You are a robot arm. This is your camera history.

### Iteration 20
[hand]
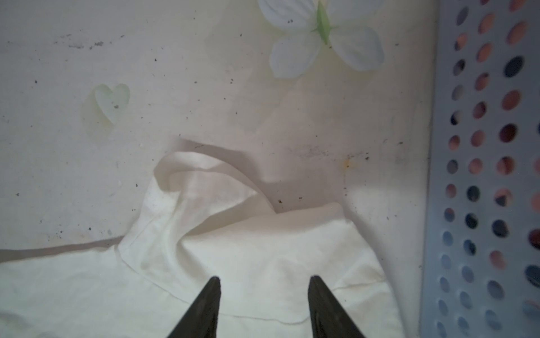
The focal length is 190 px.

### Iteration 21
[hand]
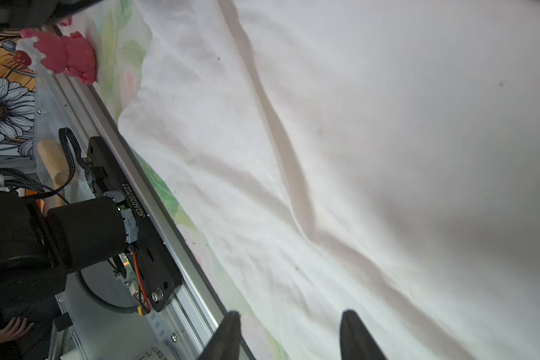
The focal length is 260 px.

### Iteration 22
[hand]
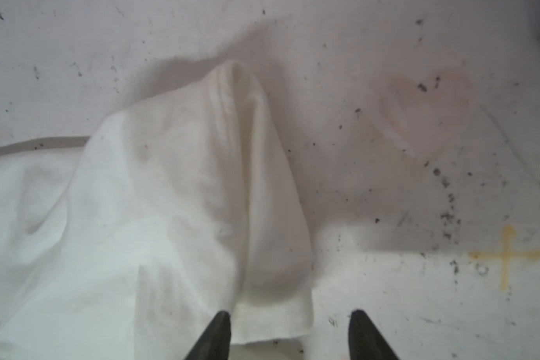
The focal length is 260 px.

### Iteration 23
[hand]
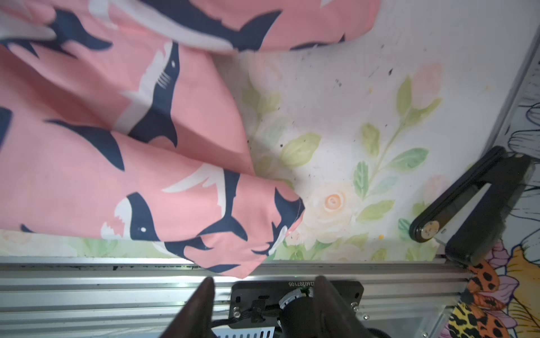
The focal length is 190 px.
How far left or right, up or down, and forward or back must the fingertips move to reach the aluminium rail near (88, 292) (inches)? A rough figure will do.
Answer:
8 in left, then 5 in down, then 3 in forward
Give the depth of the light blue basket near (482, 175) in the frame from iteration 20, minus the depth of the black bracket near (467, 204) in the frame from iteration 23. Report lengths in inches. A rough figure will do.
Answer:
-6 in
